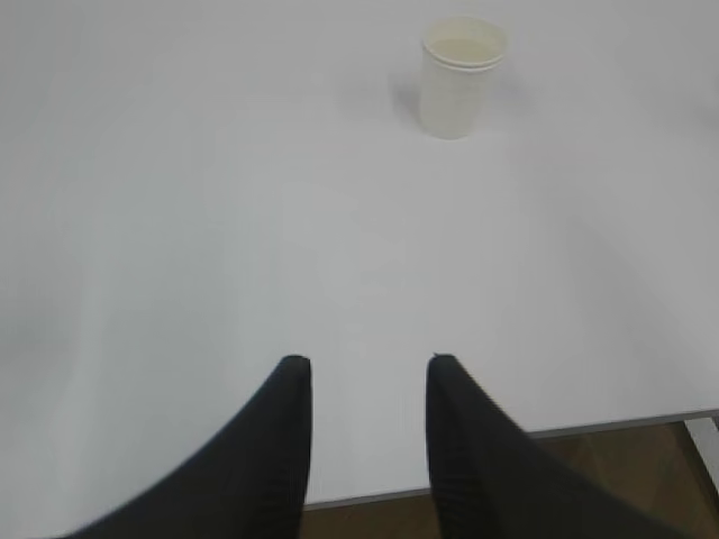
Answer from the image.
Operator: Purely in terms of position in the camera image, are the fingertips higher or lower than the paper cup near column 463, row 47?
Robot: lower
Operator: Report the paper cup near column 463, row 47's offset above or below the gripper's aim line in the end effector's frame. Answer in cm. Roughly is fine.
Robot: up: 6 cm
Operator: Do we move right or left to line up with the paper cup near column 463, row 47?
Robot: right
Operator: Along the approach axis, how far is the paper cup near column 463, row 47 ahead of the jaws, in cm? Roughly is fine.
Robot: 41 cm
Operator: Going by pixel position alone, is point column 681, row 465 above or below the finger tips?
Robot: below
